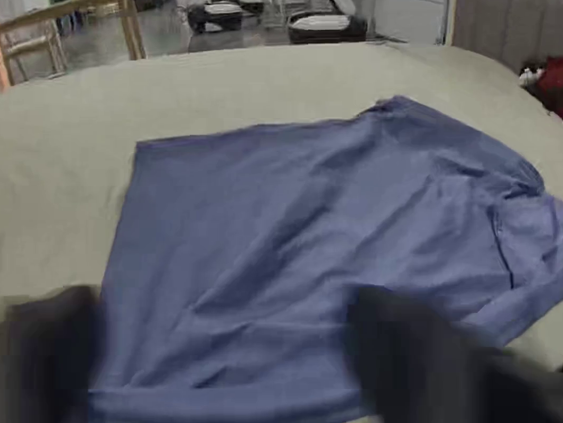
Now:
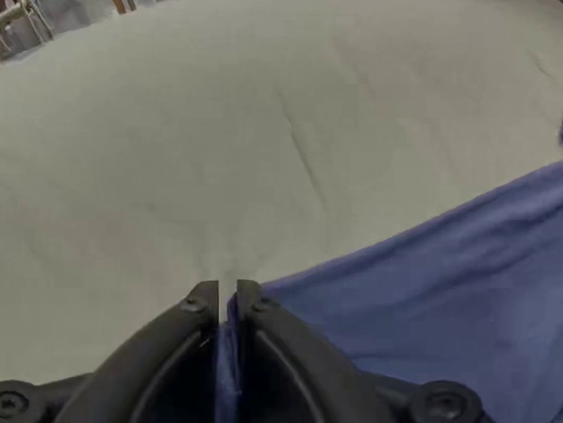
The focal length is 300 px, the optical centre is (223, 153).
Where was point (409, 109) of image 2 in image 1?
[307, 121]
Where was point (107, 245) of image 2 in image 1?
[108, 168]
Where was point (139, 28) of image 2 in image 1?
[144, 69]
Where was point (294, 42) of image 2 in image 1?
[249, 85]
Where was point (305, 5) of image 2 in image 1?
[268, 64]
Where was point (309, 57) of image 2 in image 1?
[254, 94]
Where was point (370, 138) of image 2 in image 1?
[273, 132]
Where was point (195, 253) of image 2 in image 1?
[157, 172]
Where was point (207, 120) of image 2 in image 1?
[180, 120]
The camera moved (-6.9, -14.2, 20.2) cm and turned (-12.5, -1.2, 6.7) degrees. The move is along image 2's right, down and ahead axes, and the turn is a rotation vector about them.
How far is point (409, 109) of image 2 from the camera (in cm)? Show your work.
In image 1: (307, 121)
Lens distortion: too large to triangulate
Estimated depth ~ 31.1 cm
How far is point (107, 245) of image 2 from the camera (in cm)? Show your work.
In image 1: (108, 168)
Lens distortion: too large to triangulate
Estimated depth ~ 26.2 cm
